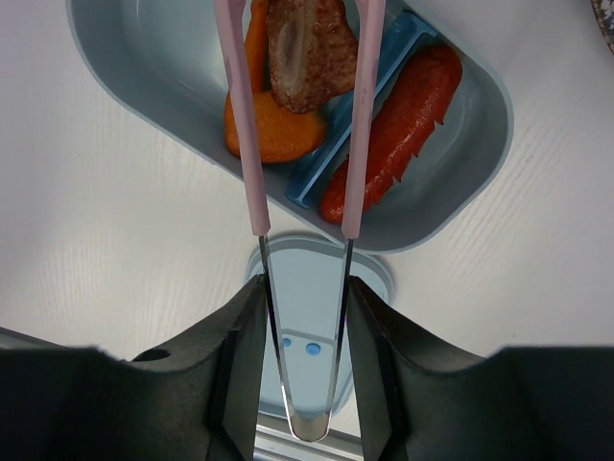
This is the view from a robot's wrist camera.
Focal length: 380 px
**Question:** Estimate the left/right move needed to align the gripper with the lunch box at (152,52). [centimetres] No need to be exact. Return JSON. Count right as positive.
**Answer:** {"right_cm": -8}

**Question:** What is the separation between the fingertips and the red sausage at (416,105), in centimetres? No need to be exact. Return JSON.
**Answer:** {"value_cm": 9}

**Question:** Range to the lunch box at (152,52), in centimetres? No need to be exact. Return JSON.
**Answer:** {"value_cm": 19}

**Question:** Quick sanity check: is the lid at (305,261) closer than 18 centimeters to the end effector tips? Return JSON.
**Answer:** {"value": true}

